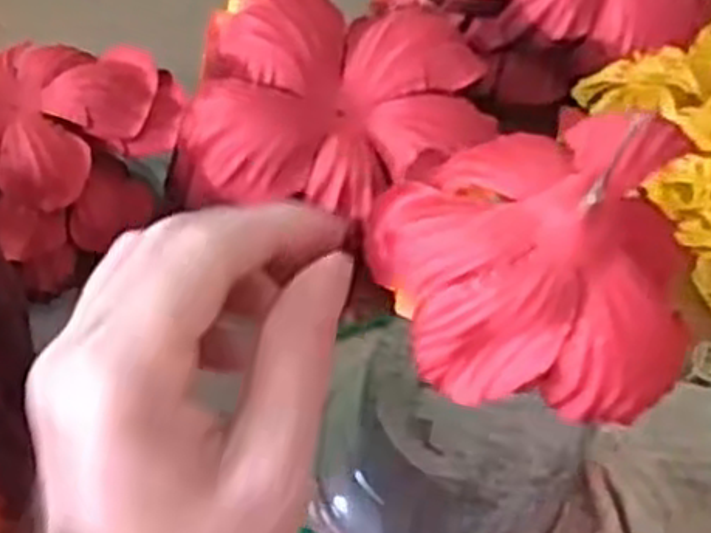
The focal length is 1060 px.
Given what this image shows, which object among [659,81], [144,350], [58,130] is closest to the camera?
[144,350]

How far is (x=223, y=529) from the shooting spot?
249 millimetres

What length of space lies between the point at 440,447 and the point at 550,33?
20.0 cm

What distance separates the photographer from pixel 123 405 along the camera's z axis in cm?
24.2

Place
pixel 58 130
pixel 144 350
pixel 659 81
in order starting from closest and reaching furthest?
pixel 144 350 < pixel 58 130 < pixel 659 81

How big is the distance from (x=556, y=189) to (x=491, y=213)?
0.01 meters

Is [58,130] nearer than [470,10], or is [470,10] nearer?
[58,130]

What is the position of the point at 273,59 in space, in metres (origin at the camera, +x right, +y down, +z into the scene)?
(-0.033, -0.078, 0.413)

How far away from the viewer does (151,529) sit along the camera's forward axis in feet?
0.80

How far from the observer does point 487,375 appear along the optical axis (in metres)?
0.27

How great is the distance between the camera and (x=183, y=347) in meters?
0.25

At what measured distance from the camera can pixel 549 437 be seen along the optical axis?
32.4 centimetres

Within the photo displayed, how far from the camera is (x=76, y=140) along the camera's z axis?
0.39 meters

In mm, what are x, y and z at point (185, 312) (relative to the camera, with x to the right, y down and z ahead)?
(-41, 11, 251)

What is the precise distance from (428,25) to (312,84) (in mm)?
49

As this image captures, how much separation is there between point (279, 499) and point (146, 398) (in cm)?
4.2

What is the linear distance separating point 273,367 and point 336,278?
0.03 meters

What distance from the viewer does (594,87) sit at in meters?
0.44

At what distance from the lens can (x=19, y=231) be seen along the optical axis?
38.6cm

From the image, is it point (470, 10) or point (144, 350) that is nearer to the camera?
point (144, 350)

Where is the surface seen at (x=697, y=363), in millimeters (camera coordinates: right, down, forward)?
(121, 37, 421)
